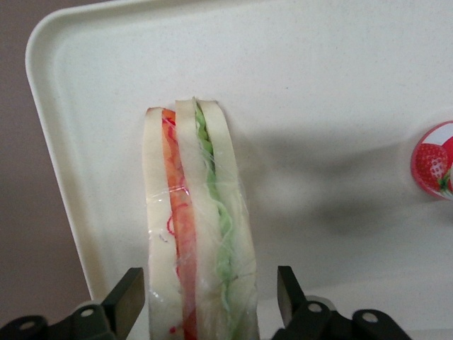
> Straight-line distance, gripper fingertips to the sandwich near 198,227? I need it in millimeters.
51 millimeters
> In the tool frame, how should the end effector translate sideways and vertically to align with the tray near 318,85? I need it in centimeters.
right: 7 centimeters and up: 10 centimeters
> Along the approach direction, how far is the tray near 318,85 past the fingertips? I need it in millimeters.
24 millimeters
